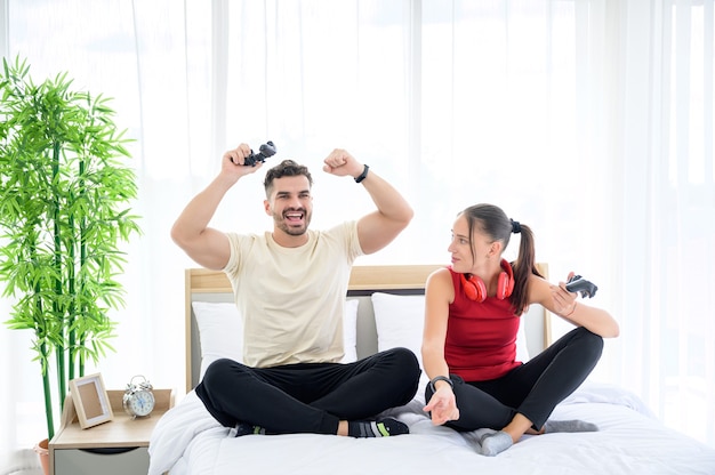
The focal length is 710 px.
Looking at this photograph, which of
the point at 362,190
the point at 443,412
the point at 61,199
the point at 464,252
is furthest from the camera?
the point at 362,190

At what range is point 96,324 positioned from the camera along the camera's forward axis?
9.82ft

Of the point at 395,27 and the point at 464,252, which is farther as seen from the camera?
the point at 395,27

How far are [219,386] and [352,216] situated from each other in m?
1.53

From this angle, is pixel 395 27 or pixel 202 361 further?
pixel 395 27

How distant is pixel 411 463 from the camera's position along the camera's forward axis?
1.88 meters

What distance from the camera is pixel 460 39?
3.65 m

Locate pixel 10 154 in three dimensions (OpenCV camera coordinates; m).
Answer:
(-1.43, -0.34, 2.95)

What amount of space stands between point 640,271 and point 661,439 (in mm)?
1769

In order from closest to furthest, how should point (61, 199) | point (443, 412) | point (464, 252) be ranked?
point (443, 412)
point (464, 252)
point (61, 199)

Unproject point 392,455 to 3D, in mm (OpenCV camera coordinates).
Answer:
(95, 591, 1939)

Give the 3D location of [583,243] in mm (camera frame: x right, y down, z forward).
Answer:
(1179, 33, 3732)

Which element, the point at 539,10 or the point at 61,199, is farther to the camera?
the point at 539,10

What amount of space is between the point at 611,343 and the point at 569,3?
179 centimetres

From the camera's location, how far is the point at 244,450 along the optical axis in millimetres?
2004

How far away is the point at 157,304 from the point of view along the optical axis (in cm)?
341

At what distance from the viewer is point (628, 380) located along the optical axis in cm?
373

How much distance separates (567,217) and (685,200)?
0.62m

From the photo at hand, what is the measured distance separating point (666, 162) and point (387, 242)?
185cm

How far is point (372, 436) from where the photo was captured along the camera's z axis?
218 centimetres

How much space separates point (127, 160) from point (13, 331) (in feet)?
3.18

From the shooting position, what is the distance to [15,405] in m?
3.38

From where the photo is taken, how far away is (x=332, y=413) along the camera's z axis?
7.37ft
